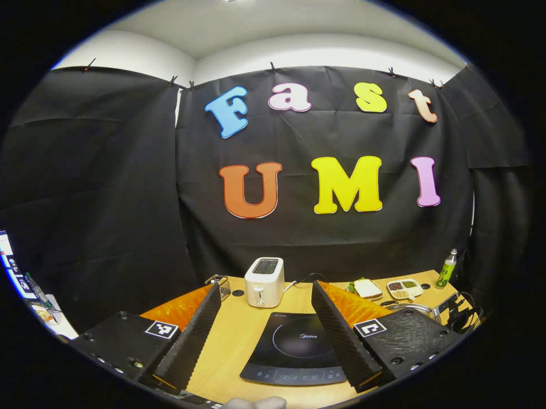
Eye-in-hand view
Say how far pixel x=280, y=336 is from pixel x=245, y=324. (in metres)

0.158 m or so.

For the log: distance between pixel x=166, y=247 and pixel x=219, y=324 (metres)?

I get 0.534 m.

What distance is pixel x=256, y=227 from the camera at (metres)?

It's roughly 0.873 m from the lens.

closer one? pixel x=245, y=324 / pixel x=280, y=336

I'd say pixel x=280, y=336.

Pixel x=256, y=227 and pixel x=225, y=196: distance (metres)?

About 0.236 m apart.

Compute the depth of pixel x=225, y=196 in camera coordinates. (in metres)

Maybe 0.886 m.

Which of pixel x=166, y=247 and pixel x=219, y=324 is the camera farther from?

I think pixel x=166, y=247.

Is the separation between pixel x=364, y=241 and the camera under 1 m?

Yes.

